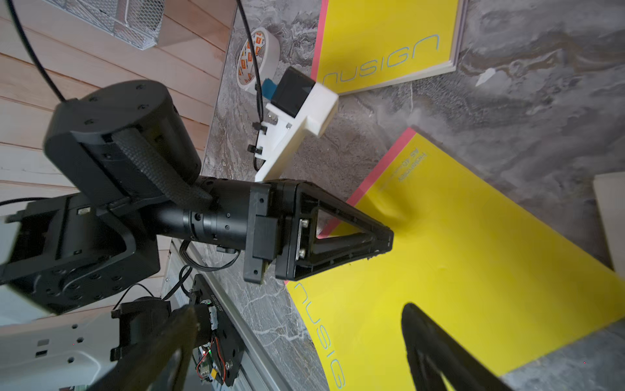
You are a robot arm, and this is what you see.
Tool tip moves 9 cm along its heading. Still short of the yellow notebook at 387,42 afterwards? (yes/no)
Yes
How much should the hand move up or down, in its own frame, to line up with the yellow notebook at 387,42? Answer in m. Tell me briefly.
Shift 0.114 m up.
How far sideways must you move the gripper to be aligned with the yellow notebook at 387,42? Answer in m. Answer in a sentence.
In the left-right direction, the yellow notebook at 387,42 is displaced from the claw by 0.081 m right.
